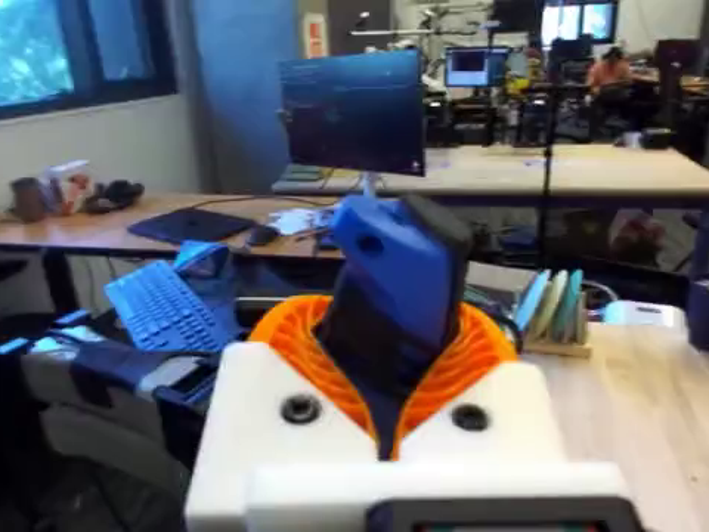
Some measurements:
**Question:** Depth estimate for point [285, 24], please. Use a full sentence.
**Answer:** Point [285, 24] sits 3.12 m from the camera.

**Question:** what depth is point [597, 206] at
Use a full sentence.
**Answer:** Seen from the camera, point [597, 206] lies at a depth of 1.97 m.

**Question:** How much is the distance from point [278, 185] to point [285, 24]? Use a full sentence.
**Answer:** Taking depth into account, point [278, 185] and point [285, 24] are 1.40 m apart.

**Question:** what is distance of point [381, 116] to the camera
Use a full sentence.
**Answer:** Seen from the camera, point [381, 116] lies at a depth of 1.60 m.

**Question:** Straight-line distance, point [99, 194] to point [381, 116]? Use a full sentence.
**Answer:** In the real scene, point [99, 194] and point [381, 116] are separated by 1.20 m, point to point.

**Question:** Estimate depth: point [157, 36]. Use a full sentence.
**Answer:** The scene depth at point [157, 36] is 3.07 m.

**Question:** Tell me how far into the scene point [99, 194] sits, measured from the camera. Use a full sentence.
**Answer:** Along the camera's viewing axis, point [99, 194] is 2.12 m out.

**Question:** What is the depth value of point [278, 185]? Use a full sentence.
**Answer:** The camera's distance to point [278, 185] comes out to 2.23 m.

